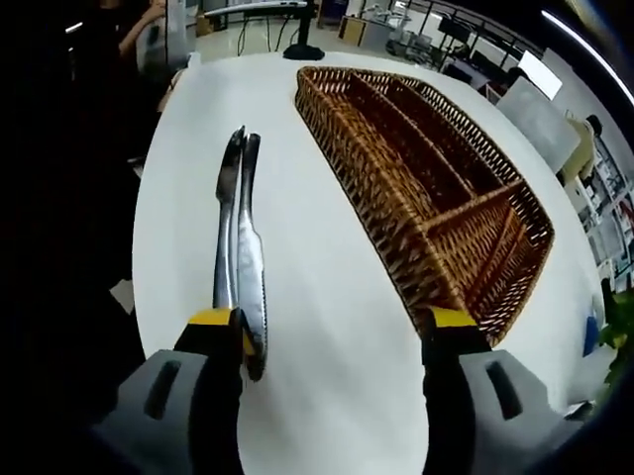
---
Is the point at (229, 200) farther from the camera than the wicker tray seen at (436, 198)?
No.
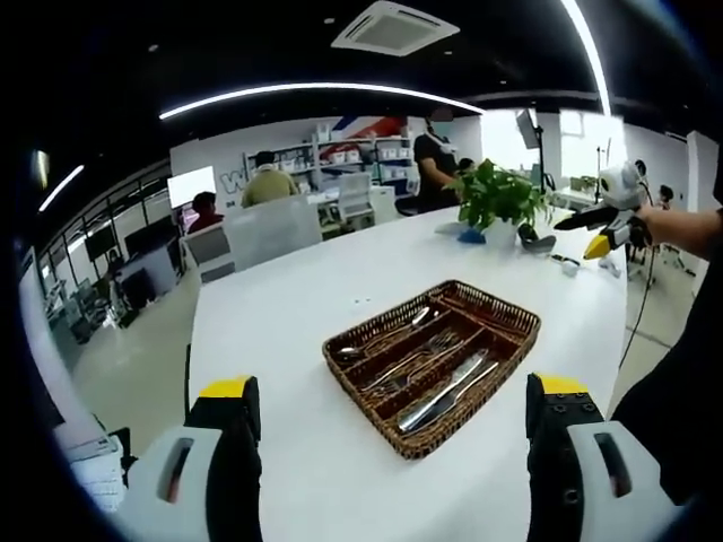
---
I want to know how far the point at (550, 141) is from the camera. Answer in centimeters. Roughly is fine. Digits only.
351
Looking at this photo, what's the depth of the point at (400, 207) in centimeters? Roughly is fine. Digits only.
195
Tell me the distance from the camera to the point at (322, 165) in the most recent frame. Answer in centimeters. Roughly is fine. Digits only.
487
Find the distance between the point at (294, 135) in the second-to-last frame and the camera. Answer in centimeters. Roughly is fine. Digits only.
22
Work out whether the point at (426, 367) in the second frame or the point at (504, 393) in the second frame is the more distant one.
point at (426, 367) in the second frame
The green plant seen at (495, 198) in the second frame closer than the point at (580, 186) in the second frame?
Yes.
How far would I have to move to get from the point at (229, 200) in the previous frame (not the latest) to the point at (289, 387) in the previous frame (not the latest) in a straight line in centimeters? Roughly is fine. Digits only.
15
